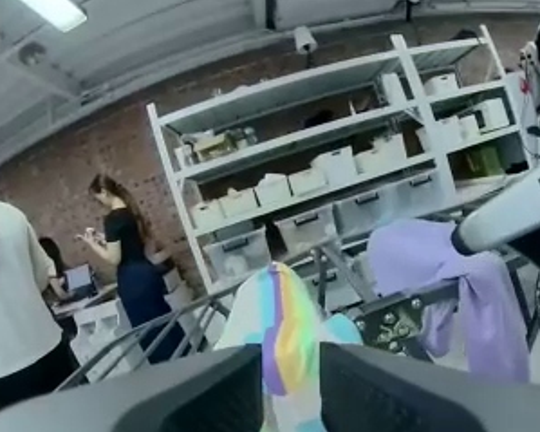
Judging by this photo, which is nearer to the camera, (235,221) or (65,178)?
(235,221)

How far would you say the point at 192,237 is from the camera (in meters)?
1.896

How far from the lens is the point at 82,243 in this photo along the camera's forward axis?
2.545 metres

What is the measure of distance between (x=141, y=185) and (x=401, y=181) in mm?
2306

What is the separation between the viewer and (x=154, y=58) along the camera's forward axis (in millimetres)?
2471

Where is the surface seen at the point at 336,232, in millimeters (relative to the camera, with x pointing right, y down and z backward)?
(479, 119, -1909)

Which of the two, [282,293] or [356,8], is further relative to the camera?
[356,8]

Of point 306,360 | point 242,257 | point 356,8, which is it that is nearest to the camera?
point 306,360

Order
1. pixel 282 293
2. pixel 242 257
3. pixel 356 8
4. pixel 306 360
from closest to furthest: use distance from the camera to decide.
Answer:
pixel 306 360 < pixel 282 293 < pixel 242 257 < pixel 356 8

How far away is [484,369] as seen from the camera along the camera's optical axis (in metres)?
0.255

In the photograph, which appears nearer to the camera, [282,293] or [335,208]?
[282,293]

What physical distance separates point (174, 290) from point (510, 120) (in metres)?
3.327

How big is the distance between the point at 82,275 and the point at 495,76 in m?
4.345

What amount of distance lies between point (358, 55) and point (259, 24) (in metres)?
1.027

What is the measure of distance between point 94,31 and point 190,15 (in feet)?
2.795

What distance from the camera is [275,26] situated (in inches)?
89.60

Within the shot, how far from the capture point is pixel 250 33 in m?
2.337

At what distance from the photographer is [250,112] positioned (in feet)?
7.587

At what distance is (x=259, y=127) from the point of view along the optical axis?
8.019ft

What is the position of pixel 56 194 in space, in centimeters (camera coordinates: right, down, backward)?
(-227.5, -22.2, -251.5)

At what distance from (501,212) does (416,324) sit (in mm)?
206

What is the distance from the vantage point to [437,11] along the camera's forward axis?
2.228 metres

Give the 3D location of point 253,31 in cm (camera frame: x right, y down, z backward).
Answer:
(-18.0, -179.5, -234.5)
